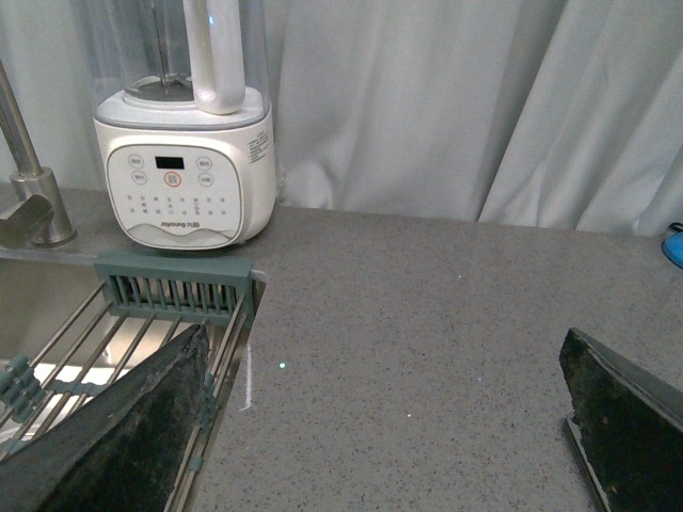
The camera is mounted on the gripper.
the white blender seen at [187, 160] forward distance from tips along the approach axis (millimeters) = 375
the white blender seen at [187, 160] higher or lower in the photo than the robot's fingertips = higher
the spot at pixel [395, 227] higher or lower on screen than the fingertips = higher
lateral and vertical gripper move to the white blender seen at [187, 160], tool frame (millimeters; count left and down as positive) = 177, 68
